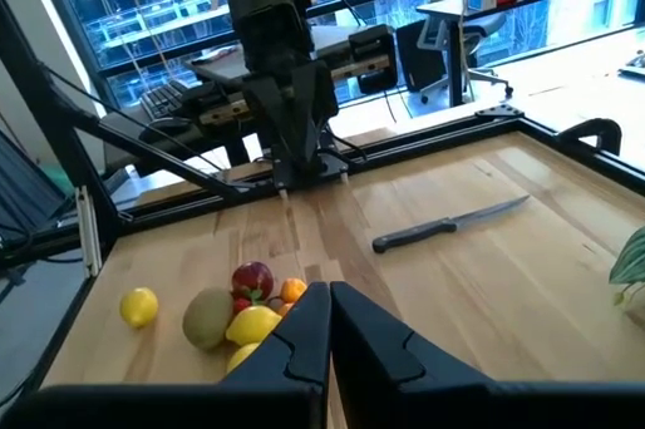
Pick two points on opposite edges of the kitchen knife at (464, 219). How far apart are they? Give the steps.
True span ~ 20.2 cm
Opposite edges: (373, 246), (523, 202)
Span in pixels = sqrt((523 - 373)**2 + (246 - 202)**2) = 156 px
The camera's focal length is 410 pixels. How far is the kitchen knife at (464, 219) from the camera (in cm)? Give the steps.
Depth = focal length * true span / span in pixels = 410 * 20.2 / 156 = 53.1 cm
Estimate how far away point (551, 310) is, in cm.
36.8
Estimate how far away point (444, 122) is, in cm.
76.2
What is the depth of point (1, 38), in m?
0.541
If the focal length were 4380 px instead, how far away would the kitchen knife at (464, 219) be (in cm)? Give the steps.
Depth = focal length * true span / span in pixels = 4380 * 20.2 / 156 = 567.2 cm
